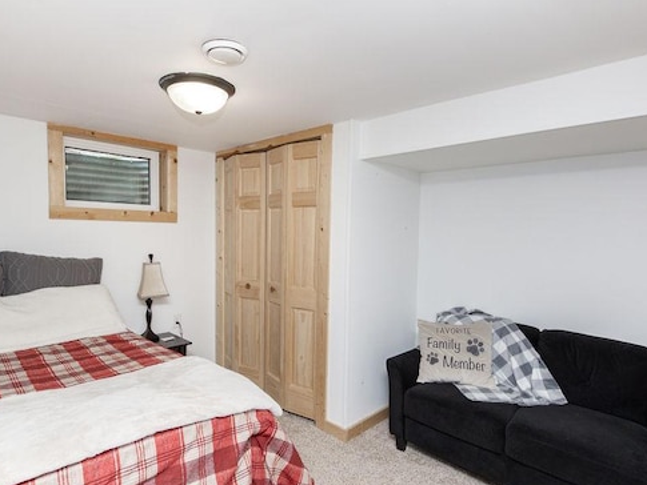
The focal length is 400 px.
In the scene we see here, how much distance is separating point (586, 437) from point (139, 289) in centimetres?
300

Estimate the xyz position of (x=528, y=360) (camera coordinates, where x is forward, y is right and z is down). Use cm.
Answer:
(246, 123, 71)

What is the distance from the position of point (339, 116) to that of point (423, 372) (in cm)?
172

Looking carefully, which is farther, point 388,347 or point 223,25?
point 388,347

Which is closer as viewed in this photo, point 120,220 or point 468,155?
point 468,155

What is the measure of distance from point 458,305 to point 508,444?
117 centimetres

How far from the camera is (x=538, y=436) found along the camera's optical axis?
6.58 feet

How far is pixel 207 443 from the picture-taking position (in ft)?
4.63

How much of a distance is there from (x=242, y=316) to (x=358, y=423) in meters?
1.31

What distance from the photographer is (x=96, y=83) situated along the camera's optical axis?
200 centimetres

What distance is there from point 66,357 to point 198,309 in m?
1.66

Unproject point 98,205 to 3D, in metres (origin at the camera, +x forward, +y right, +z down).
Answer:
(3.04, -1.76, -0.29)

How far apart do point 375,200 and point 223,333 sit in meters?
1.88

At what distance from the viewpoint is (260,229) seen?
3.23m

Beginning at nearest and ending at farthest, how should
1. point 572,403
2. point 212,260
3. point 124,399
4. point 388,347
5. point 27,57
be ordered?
point 124,399
point 27,57
point 572,403
point 388,347
point 212,260

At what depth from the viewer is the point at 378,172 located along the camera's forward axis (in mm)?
2840

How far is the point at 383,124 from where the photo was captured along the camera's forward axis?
101 inches

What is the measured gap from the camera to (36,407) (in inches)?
51.4

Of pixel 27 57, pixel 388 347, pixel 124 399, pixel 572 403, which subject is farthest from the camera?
pixel 388 347

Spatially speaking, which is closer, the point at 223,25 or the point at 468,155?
the point at 223,25

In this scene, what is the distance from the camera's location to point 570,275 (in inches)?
103

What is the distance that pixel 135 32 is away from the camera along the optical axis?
4.94 feet

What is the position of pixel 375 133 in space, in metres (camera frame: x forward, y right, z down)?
(2.62, 0.33, -0.69)
